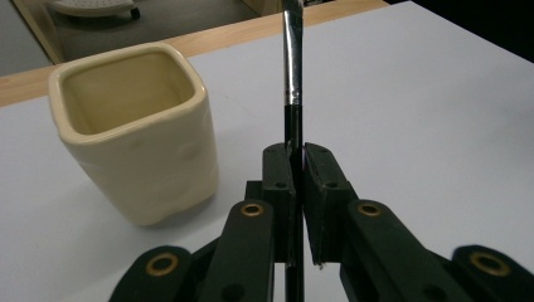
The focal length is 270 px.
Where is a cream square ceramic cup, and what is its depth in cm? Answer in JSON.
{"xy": [130, 105], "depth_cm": 21.4}
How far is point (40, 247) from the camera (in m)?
0.202
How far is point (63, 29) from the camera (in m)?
1.487
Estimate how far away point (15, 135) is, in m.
0.267
